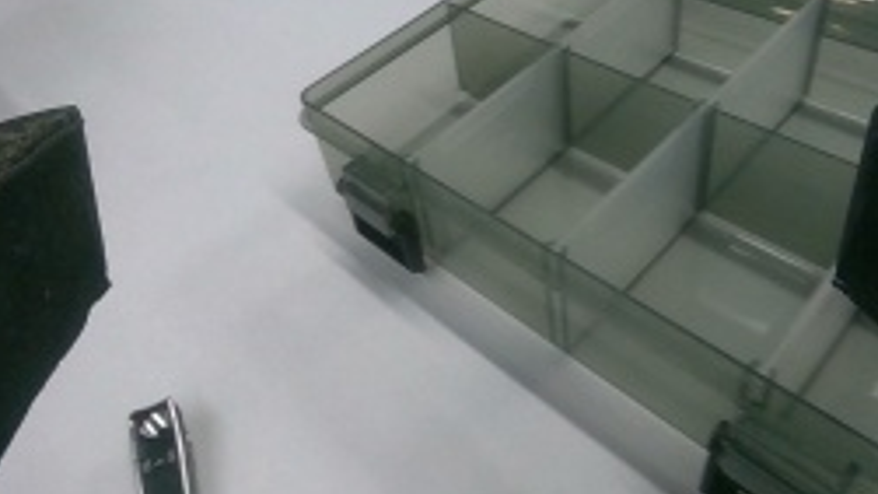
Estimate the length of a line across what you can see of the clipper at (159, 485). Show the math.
Physical span ~ 1.3 cm
Edges: (140, 488), (195, 481)
Span in the image = sqrt((195 - 140)**2 + (488 - 481)**2) = 55 px
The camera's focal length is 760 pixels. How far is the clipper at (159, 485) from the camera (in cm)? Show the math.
Distance = focal length * physical span / span in the image = 760 * 1.3 / 55 = 18.0 cm
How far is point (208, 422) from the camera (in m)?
0.201
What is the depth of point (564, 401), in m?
0.187
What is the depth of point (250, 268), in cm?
23.8
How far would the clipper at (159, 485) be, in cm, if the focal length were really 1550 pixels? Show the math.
Distance = focal length * physical span / span in the image = 1550 * 1.3 / 55 = 36.6 cm
